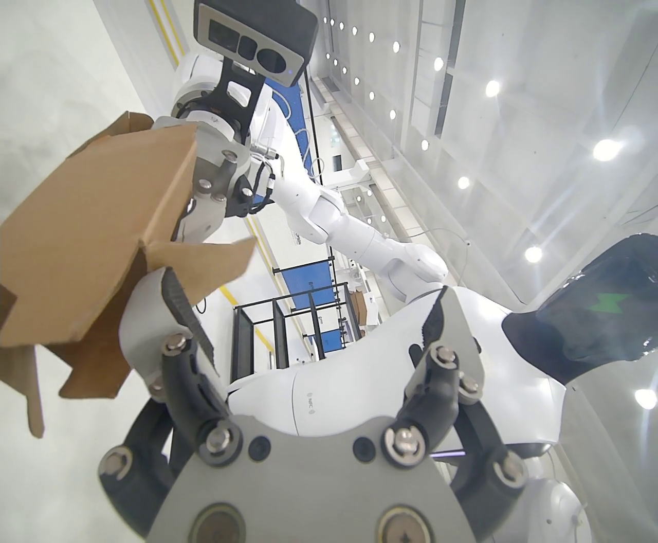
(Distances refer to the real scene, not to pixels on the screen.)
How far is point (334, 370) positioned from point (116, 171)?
1.606ft

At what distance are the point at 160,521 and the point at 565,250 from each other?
454.2 centimetres

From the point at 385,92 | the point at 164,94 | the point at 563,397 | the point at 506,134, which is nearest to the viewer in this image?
the point at 563,397

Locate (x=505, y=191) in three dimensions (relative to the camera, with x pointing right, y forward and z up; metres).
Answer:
(2.939, 3.651, 1.299)

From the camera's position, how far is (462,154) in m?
4.155

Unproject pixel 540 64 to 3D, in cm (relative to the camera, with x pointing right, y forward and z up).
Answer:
(269.2, 259.6, 252.3)

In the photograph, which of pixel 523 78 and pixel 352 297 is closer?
pixel 352 297

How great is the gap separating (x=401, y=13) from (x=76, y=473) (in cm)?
641.5

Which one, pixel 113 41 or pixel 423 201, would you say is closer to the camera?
pixel 113 41

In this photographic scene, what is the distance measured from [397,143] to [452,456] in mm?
6295

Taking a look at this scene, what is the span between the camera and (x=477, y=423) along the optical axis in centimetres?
6.9

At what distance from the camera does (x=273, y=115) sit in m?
0.298

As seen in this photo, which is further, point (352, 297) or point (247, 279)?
point (247, 279)

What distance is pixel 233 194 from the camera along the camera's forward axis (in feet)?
0.590

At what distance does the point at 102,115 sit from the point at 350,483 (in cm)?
51.5

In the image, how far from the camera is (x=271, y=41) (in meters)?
0.129

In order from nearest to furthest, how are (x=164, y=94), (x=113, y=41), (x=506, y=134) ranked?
(x=113, y=41), (x=164, y=94), (x=506, y=134)

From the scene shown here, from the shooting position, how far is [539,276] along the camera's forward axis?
3.514 metres

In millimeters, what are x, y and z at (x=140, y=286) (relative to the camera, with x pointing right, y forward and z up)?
(-65, 90, -4)

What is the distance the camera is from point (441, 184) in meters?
4.744

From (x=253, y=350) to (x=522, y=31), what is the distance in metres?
4.860

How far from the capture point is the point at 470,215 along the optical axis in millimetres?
4371

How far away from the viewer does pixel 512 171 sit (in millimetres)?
3456
